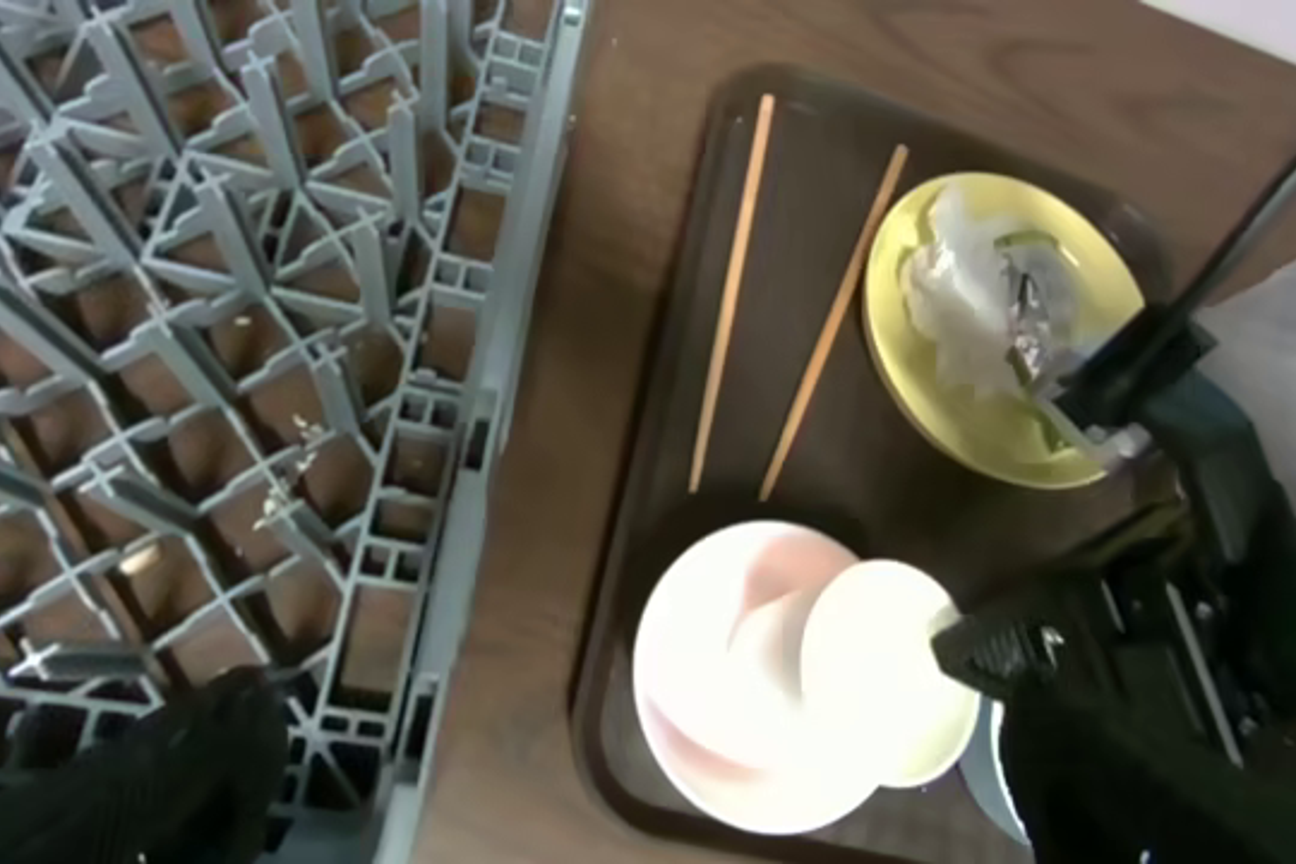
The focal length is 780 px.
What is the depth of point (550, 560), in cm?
35.1
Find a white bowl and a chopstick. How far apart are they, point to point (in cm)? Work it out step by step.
White bowl: at (894, 711), depth: about 27.9 cm
Chopstick: at (898, 157), depth: about 45.7 cm
Offset across the image: about 27.0 cm
Depth offset = 45.7 - 27.9 = 17.8 cm
Straight-line distance = sqrt(offset across the image^2 + depth offset^2) = sqrt(27.0^2 + 17.8^2) = 32.3 cm
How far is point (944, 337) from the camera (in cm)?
41.3
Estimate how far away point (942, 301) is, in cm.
40.8
